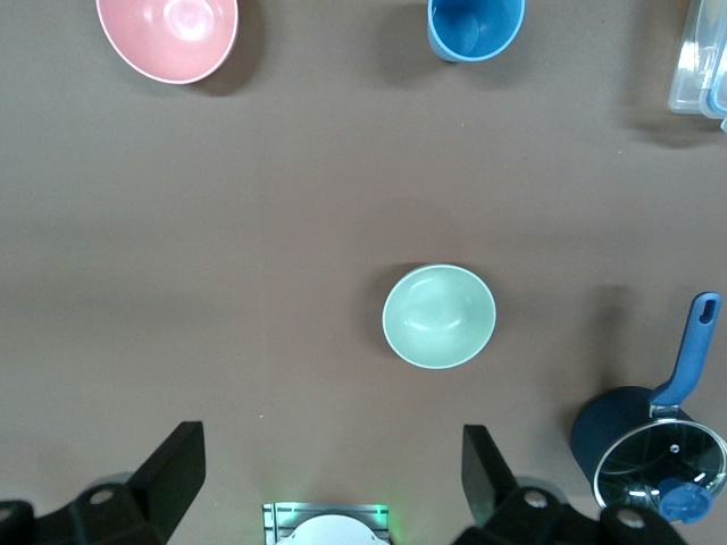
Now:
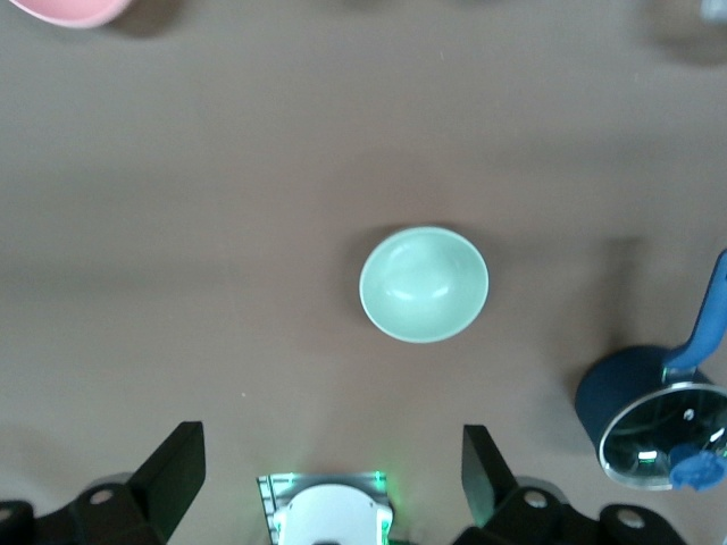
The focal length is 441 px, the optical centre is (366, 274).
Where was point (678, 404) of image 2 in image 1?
[664, 442]
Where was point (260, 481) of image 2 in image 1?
[265, 509]
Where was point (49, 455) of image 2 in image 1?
[61, 471]
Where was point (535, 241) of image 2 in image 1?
[536, 284]
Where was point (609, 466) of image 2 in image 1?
[603, 500]
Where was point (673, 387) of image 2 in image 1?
[659, 422]
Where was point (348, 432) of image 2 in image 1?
[356, 460]
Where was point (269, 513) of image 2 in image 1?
[270, 543]
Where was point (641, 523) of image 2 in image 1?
on the gripper
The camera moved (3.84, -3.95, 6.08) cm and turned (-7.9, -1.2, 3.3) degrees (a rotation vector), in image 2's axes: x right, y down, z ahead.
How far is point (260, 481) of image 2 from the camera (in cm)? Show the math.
Same point in image 1: (265, 509)
Lens distortion: small
Without the rotation = (265, 509) rotated by (7.9, 1.2, -3.3) degrees = (292, 440)
Disparity in y = 440 - 481 = -41 px
Pixels from centre = 440 - 274 = 166 px
Depth = (focal length * move down - pixels from centre * move ahead) / disparity = (441 * (-3.95) - 166 * 6.08) / (-41) = (-1741.95 - 1009.28) / (-41) = -2751.23 / (-41) = 67.1 cm
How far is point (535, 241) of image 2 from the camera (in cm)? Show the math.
Same point in image 1: (536, 284)
Lens distortion: small
Without the rotation = (536, 284) rotated by (7.9, 1.2, -3.3) degrees = (547, 213)
Disparity in y = 213 - 241 = -28 px
Pixels from centre = 213 - 274 = -61 px
Depth = (focal length * move down - pixels from centre * move ahead) / disparity = (441 * (-3.95) - (-61) * 6.08) / (-28) = (-1741.95 - (-370.88)) / (-28) = -1371.07 / (-28) = 49.0 cm
